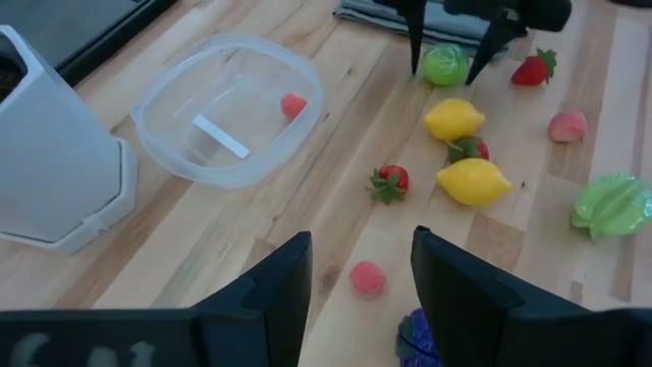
Image-space vertical direction of the strawberry located at (535, 71) relative to the pink ball located at (368, 278): up or down? Answer: Up.
Which vertical direction in the frame gets the pink ball located at (368, 278) over to the small pink round toy fruit located at (566, 127)? Answer: Up.
Which way must the strawberry located at (535, 71) move to reach the pink ball located at (368, 278), left or right? Answer: Left.
Seen from the wrist camera, is moving the small pink round toy fruit located at (566, 127) toward the pink ball located at (368, 278) a move to the right or to the left? Answer: Left.
do the fingertips undershoot the pink ball located at (368, 278) when the gripper goes 5 cm forward? True or false? Answer: True.
